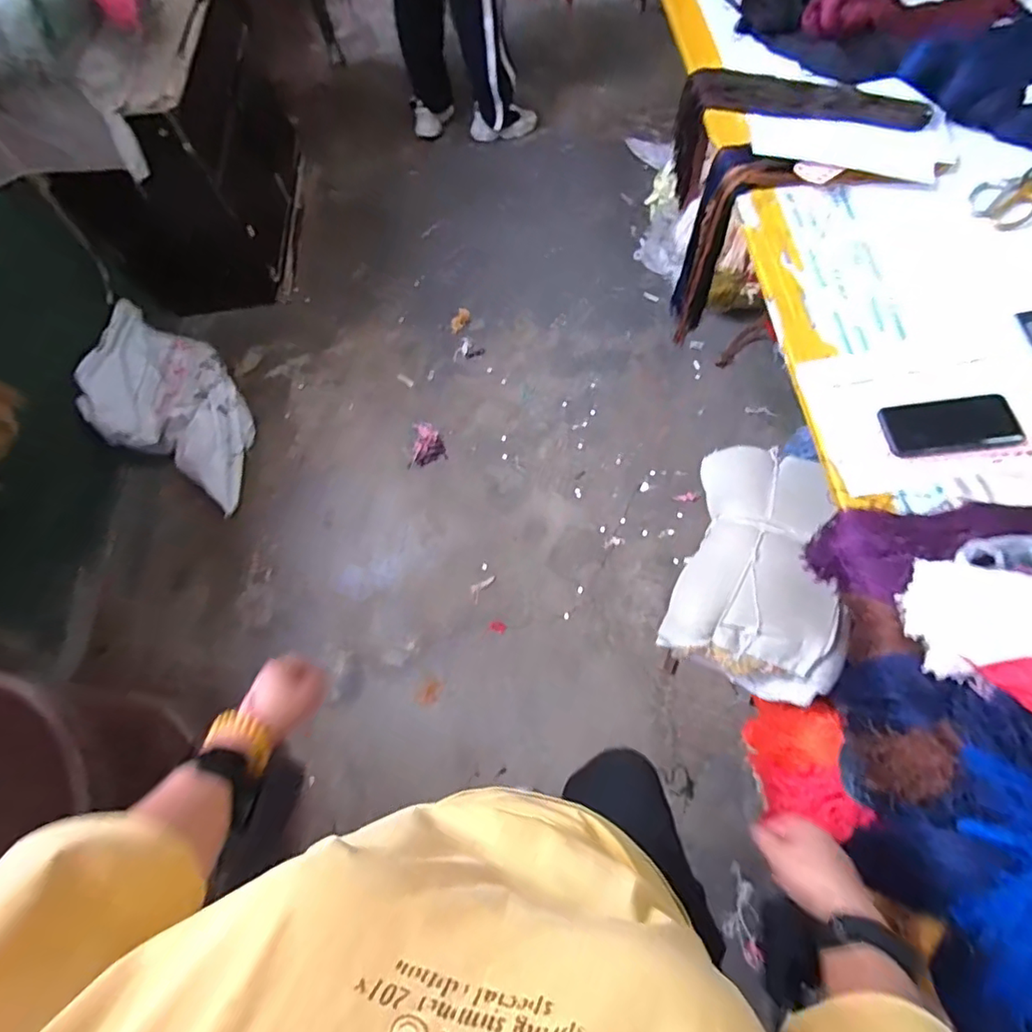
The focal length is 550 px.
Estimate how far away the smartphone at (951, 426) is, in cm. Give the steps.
Edges: (884, 436), (1018, 420)
Real span across the view: about 18.6 cm
Span in pixels = sqrt((1018 - 884)^2 + (436 - 420)^2) = 135 px
Depth = focal length * real span / span in pixels = 550 * 18.6 / 135 = 75.8 cm
